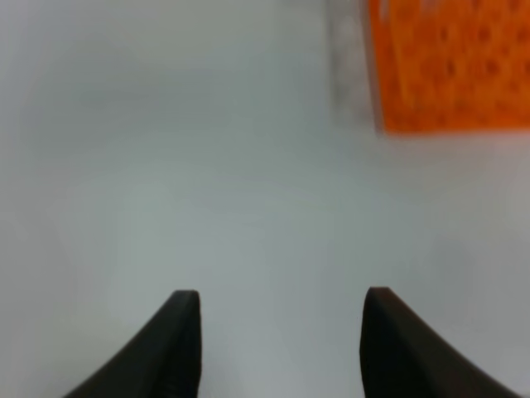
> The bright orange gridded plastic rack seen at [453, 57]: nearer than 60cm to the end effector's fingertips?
yes
